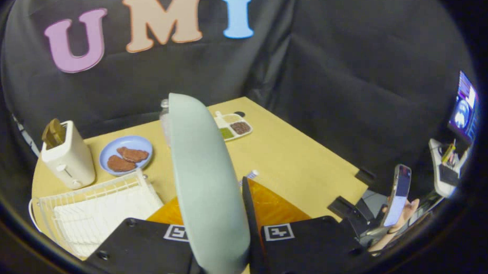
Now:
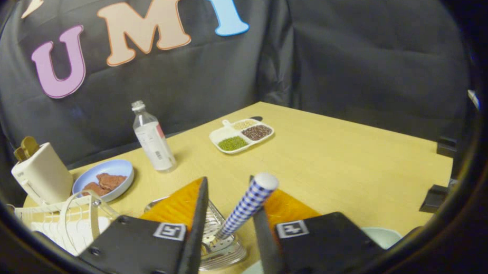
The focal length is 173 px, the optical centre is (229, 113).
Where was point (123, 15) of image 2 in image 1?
[147, 6]
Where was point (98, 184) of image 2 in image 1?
[121, 157]
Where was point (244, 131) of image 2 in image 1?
[231, 125]
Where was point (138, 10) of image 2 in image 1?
[162, 3]
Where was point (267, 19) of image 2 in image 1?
[271, 27]
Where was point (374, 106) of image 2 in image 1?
[335, 120]
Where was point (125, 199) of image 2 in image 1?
[148, 170]
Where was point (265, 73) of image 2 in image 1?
[254, 73]
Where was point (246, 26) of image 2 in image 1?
[251, 32]
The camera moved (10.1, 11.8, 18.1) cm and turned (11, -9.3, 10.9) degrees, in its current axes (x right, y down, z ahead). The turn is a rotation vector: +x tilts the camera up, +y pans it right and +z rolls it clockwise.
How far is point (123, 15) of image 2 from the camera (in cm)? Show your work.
In image 1: (147, 6)
Lens distortion: too large to triangulate
Estimated depth ~ 51.0 cm
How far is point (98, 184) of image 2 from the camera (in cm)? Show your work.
In image 1: (121, 157)
Lens distortion: too large to triangulate
Estimated depth ~ 32.4 cm
